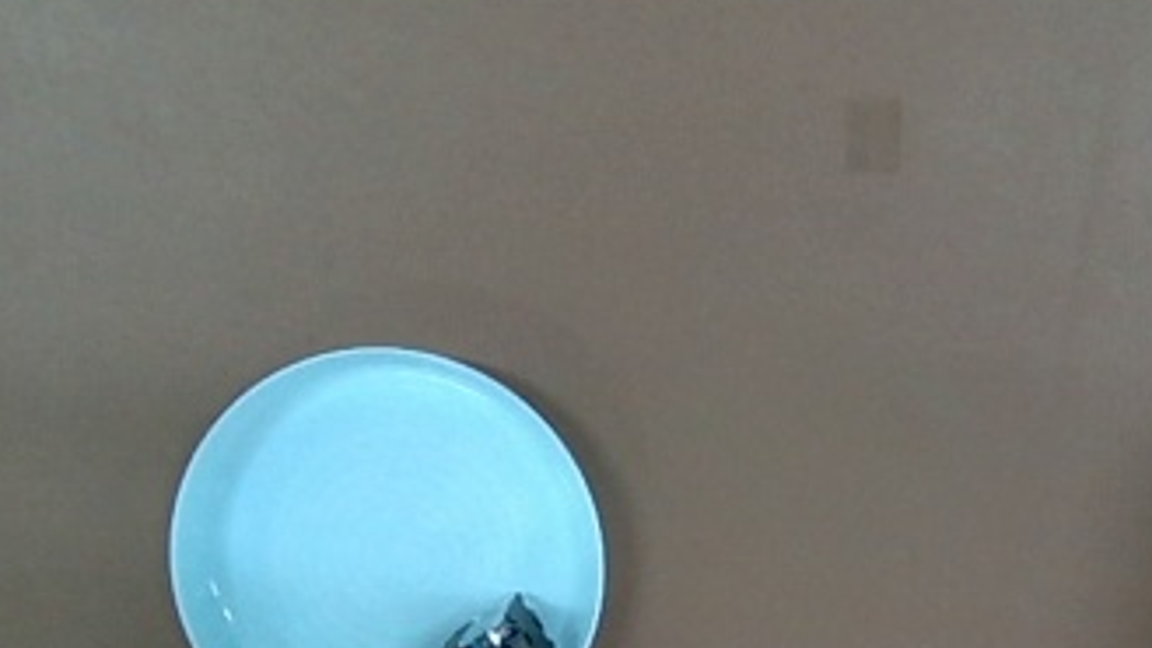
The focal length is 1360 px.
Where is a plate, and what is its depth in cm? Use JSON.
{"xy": [334, 506], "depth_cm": 58.5}
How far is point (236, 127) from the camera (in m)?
0.565
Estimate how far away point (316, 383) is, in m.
0.574
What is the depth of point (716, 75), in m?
0.559
